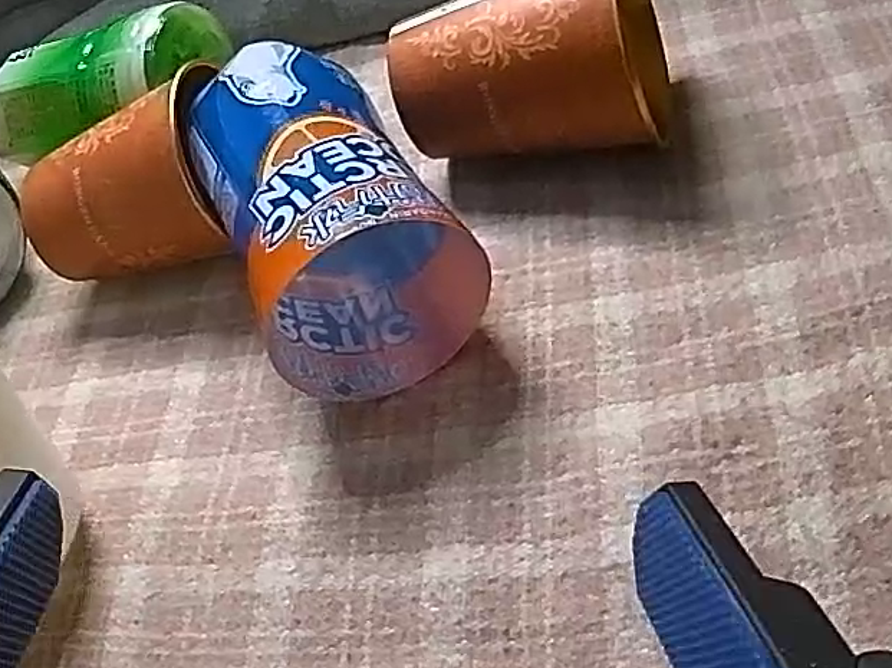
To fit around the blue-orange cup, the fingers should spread 6 centimeters.
